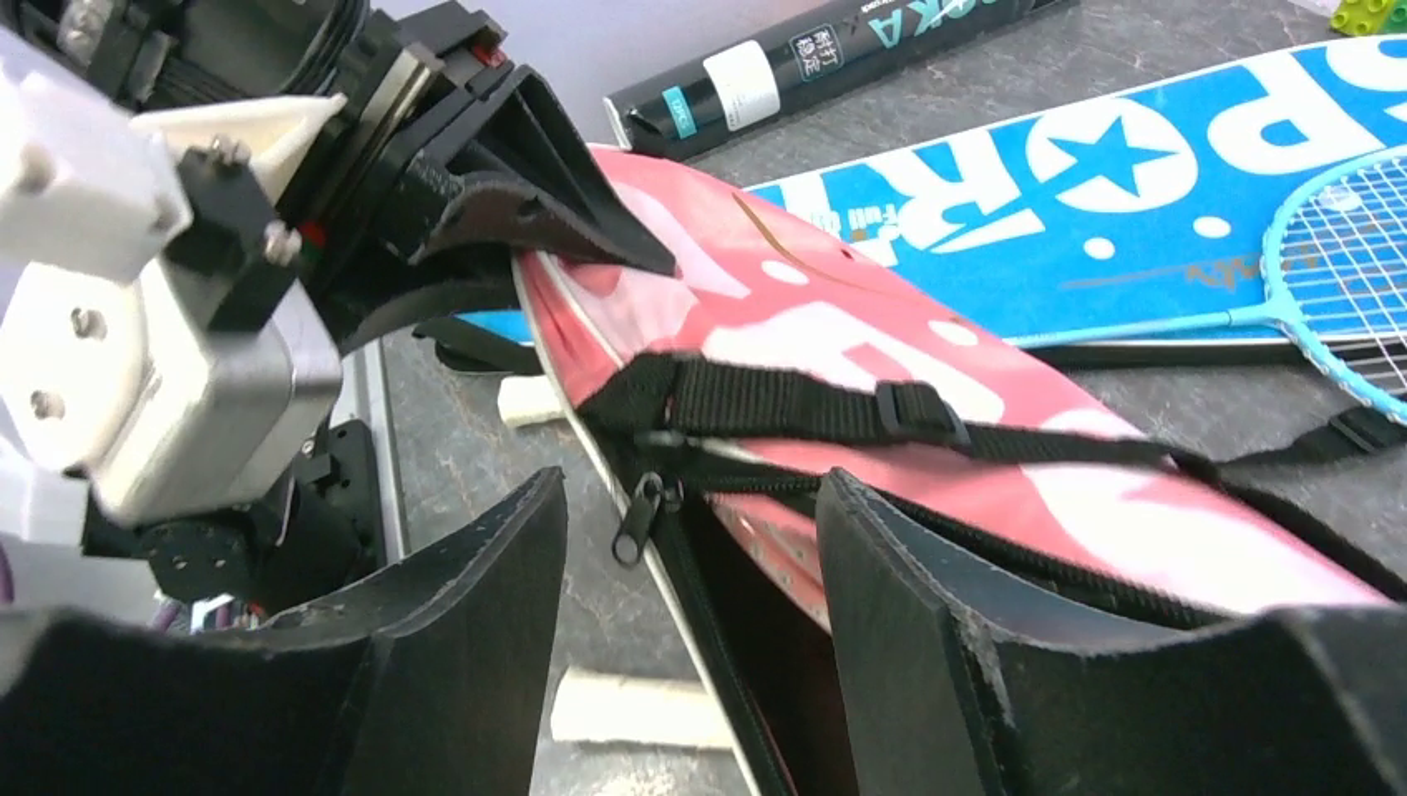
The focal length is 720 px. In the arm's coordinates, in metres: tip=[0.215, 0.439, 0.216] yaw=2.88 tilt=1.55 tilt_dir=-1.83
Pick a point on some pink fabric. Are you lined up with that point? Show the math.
Pink fabric: pixel (769, 305)
Where the gripper would land if it went straight down: (727, 574)
Error right in the image ≈ 0.017 m
Error up in the image ≈ 0.085 m
Image right, in the arm's axes = (cos(yaw), sin(yaw)) = (cos(2.88), sin(2.88)) = (-0.966, 0.259)
Image up, in the arm's axes = (-sin(yaw), cos(yaw)) = (-0.259, -0.966)
Move = error right × image right + error up × image up = 0.017 × (-0.966, 0.259) + 0.085 × (-0.259, -0.966) = (-0.038, -0.078) m
New position = tip + move = (0.215, 0.439) + (-0.038, -0.078) = (0.177, 0.361) m
Distance to move = √((-0.038)² + (-0.078)²) = 0.087 m
Lined up (within 0.02 m)? 0.087 ≥ 0.02, so no
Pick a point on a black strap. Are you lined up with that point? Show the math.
Black strap: pixel (686, 397)
Where the gripper would land if it went straight down: (727, 574)
Error right in the image ≈ -0.004 m
Error up in the image ≈ 0.030 m
Image right, in the arm's axes = (cos(yaw), sin(yaw)) = (cos(2.88), sin(2.88)) = (-0.966, 0.259)
Image up, in the arm's axes = (-sin(yaw), cos(yaw)) = (-0.259, -0.966)
Move = error right × image right + error up × image up = -0.004 × (-0.966, 0.259) + 0.030 × (-0.259, -0.966) = (-0.004, -0.030) m
New position = tip + move = (0.215, 0.439) + (-0.004, -0.030) = (0.211, 0.409) m
Distance to move = √((-0.004)² + (-0.030)²) = 0.030 m
Lined up (within 0.02 m)? 0.030 ≥ 0.02, so no
